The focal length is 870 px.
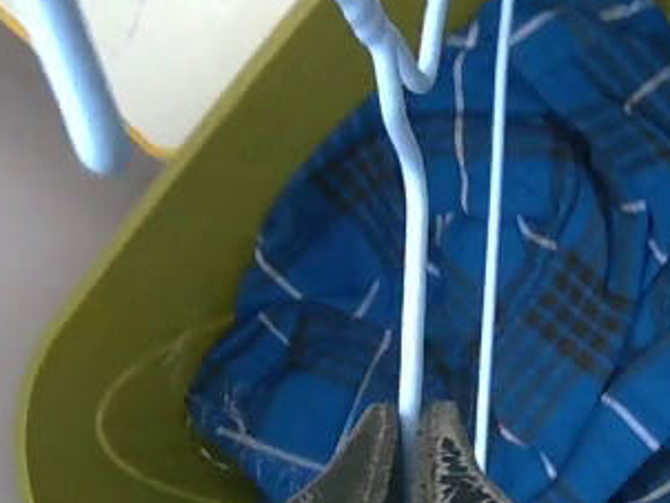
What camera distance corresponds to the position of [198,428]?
466mm

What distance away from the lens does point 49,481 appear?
0.420 metres

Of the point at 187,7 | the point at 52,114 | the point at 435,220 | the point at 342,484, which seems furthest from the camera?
the point at 52,114

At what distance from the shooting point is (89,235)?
0.560 meters

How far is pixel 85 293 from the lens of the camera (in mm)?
387

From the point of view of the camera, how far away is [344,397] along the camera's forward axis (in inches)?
17.46

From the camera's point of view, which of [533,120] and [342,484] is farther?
[533,120]

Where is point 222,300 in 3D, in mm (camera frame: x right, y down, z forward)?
(-55, 25, 452)

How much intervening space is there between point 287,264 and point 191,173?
0.080 meters

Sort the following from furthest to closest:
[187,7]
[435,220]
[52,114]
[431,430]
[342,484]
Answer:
1. [52,114]
2. [187,7]
3. [435,220]
4. [431,430]
5. [342,484]

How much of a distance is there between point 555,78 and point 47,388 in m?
0.268

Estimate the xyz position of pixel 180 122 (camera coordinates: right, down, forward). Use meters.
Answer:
(-0.090, -0.077, 0.540)

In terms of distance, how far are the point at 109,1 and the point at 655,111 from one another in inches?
12.10

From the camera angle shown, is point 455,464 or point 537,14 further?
point 537,14

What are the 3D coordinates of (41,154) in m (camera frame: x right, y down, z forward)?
(-0.179, -0.060, 0.565)

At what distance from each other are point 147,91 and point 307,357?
19.5 cm

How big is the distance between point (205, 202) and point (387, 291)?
0.104 m

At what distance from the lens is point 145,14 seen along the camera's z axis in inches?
19.91

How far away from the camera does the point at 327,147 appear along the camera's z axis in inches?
15.90

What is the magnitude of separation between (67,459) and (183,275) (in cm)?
10.6

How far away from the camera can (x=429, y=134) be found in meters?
0.400

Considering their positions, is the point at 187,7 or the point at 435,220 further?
the point at 187,7

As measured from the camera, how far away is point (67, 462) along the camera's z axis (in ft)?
1.412
